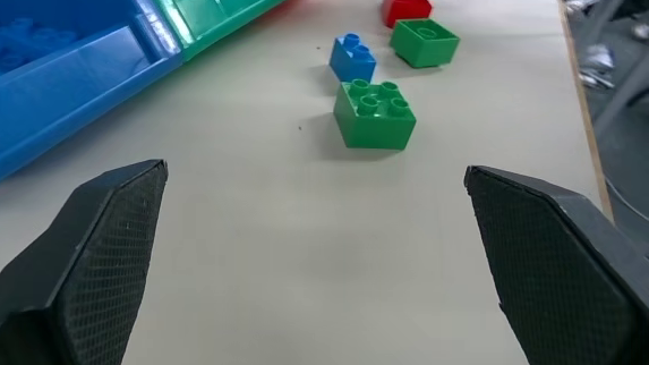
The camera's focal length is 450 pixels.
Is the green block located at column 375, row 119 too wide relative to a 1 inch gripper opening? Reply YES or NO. YES
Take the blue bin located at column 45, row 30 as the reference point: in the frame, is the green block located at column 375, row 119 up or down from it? down
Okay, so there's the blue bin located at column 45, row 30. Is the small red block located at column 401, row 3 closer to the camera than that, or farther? farther
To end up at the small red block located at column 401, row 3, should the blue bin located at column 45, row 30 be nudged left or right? right
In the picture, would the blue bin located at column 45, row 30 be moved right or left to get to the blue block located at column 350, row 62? right
